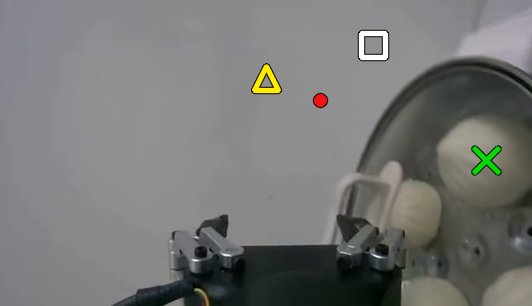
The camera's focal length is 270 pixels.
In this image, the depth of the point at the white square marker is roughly 52.1 cm.
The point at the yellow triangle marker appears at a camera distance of 53.1 cm.
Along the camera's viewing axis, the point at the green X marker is 20.5 cm out.
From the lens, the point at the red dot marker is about 53.5 cm away.
